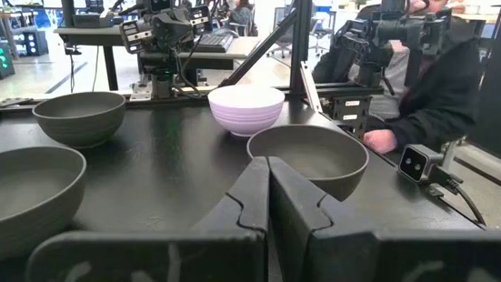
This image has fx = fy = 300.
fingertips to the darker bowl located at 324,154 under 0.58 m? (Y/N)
Y.
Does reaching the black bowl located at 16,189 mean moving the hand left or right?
left
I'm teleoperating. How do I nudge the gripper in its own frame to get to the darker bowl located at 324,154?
Shift 10.1 cm right, 12.2 cm down and 26.1 cm forward.
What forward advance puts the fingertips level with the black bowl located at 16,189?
20.5 cm or so.
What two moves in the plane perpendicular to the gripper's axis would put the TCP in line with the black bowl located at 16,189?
The alignment correction needed for the black bowl located at 16,189 in the tool frame is 28.2 cm left and 14.2 cm down.
